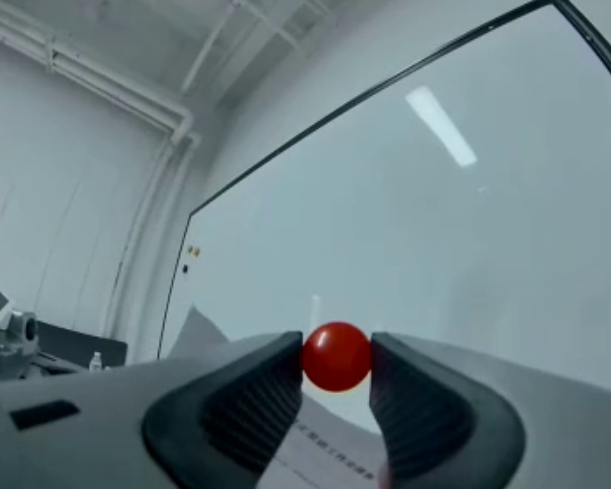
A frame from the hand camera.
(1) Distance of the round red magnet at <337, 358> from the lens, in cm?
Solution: 10.3
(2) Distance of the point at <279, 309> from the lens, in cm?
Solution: 39.1
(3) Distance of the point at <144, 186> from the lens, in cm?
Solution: 197.8
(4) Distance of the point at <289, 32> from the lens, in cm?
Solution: 173.9
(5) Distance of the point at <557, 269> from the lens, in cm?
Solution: 14.5
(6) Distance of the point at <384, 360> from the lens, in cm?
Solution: 9.4
